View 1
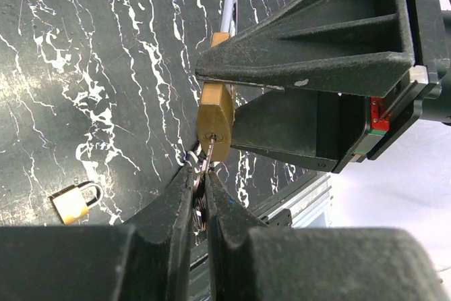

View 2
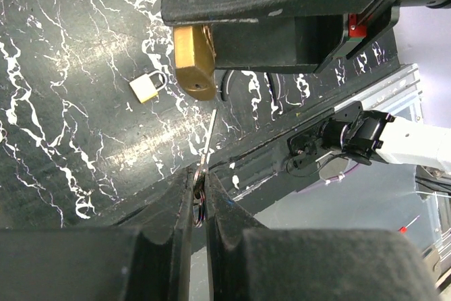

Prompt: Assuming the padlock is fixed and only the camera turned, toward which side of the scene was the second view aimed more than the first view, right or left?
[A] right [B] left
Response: [B]

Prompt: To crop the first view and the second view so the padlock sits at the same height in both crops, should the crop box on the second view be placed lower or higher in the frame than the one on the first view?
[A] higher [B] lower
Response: [A]

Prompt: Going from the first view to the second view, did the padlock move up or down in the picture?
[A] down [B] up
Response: [B]

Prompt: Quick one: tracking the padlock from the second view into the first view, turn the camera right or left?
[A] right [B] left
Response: [B]

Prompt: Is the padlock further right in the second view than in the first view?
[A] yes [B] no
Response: [A]

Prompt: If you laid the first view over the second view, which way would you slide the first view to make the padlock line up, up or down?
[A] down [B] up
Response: [B]

